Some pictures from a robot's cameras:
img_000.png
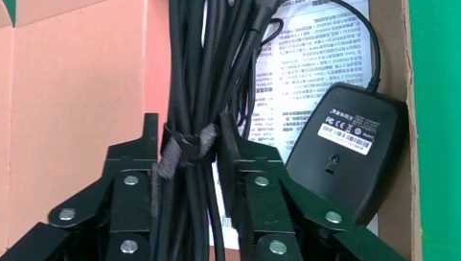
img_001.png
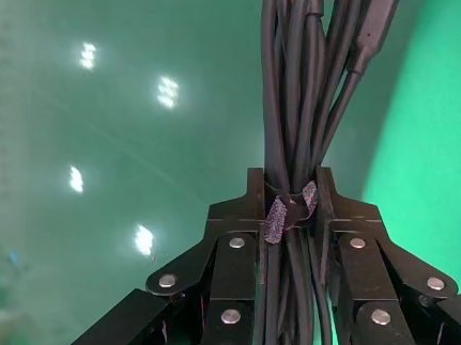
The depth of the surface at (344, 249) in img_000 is 10.5 centimeters.
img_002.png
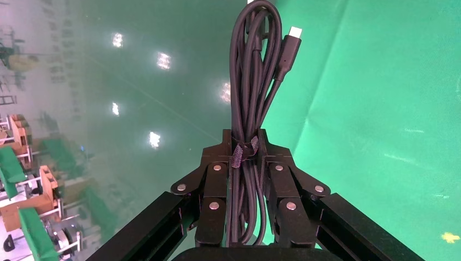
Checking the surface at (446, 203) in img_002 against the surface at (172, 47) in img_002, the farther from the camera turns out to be the surface at (172, 47) in img_002.
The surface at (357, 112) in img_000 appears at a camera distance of 23.4 centimeters.
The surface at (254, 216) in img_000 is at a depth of 10.9 centimeters.
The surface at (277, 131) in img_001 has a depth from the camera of 14.9 centimeters.
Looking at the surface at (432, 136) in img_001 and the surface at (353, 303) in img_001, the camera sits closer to the surface at (353, 303) in img_001.
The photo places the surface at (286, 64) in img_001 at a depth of 14.2 centimeters.
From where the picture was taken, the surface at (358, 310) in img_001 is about 9.8 centimeters away.
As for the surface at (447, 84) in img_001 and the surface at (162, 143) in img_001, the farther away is the surface at (162, 143) in img_001.
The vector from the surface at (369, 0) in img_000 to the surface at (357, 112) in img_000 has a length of 7.1 centimeters.
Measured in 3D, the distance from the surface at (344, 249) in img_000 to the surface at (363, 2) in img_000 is 19.2 centimeters.
